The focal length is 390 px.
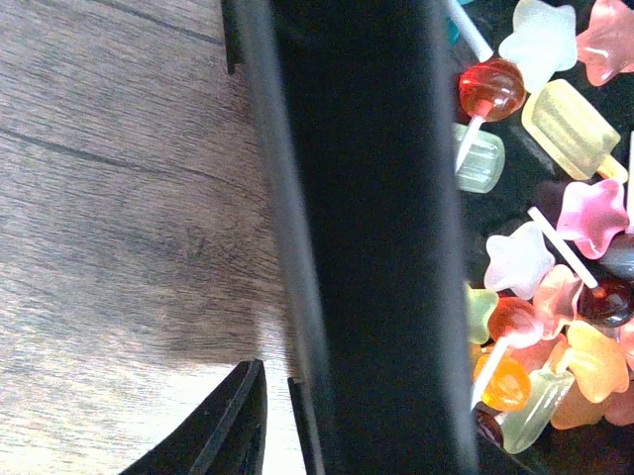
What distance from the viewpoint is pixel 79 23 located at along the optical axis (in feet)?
0.268

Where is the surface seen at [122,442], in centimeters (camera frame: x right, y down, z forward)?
(-5.3, 5.4, 10.2)

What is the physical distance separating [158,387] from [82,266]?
0.036 metres

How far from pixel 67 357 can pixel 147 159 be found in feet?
0.174

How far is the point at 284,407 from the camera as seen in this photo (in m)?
0.109

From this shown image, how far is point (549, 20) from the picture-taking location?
9.2cm

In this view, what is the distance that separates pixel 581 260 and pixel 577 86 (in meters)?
0.044

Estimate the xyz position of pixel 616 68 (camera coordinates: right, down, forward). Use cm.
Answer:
(7.4, -4.3, 9.5)

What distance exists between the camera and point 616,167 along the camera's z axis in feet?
0.326

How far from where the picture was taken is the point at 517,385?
98mm

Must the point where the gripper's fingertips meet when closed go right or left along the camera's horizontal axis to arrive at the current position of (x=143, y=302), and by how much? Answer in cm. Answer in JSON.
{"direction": "left", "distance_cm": 4.5}

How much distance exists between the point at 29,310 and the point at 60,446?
0.123 feet

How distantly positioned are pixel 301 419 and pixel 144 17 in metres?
0.106

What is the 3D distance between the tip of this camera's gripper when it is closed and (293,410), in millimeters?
20

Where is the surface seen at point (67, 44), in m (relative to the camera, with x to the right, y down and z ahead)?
(-0.054, -0.042, 0.082)

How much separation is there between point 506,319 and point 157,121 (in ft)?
0.321

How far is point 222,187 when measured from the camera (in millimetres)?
94

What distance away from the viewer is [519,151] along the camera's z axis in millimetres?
96

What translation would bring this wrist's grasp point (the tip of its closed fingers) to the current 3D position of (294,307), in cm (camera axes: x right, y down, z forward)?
(-0.7, -1.7, 0.6)

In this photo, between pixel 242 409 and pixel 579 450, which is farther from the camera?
pixel 579 450

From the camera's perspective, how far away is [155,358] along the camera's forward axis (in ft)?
0.325

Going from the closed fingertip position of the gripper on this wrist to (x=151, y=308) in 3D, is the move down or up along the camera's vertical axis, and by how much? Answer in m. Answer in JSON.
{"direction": "up", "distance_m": 0.018}

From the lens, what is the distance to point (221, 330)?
0.101 m

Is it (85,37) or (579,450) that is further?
(579,450)
